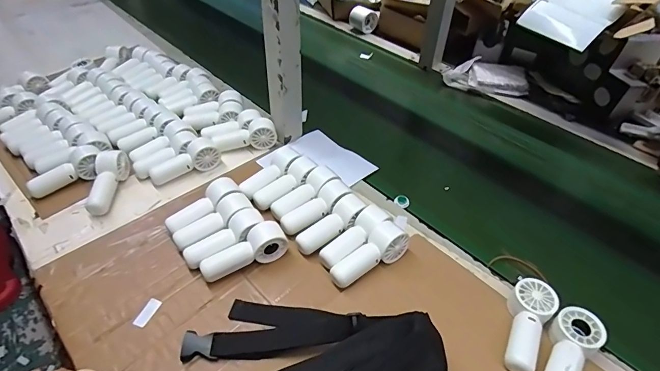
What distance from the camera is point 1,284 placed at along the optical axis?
116.3 centimetres

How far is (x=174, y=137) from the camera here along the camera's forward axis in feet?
2.121

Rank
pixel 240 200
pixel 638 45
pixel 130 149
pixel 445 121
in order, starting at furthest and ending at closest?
pixel 445 121 > pixel 638 45 > pixel 130 149 > pixel 240 200

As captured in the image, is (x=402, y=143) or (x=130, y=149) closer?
(x=130, y=149)

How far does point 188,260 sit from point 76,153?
29.0 centimetres

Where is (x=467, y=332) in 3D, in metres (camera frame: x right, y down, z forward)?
(0.161, 0.172, 0.459)

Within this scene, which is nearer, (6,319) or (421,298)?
(421,298)

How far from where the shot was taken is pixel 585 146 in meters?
0.756

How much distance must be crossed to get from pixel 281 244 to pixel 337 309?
108mm

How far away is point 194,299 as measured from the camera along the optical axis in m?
0.476

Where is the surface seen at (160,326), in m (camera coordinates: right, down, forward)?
(-0.196, 0.163, 0.453)

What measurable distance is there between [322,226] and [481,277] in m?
0.220

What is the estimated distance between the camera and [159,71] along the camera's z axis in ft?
2.669

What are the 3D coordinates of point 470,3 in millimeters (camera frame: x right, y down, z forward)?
(325, -420, 906)

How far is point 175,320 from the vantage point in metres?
0.457

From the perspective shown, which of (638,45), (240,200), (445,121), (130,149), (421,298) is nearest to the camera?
(421,298)

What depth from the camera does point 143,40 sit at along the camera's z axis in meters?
1.038

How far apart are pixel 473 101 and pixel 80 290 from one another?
2.710ft

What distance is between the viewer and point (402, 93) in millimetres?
1002

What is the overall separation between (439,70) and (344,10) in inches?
14.37

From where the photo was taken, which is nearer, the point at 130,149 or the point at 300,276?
the point at 300,276

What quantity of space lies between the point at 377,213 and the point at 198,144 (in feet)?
1.019

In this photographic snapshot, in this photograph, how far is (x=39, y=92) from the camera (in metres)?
0.763
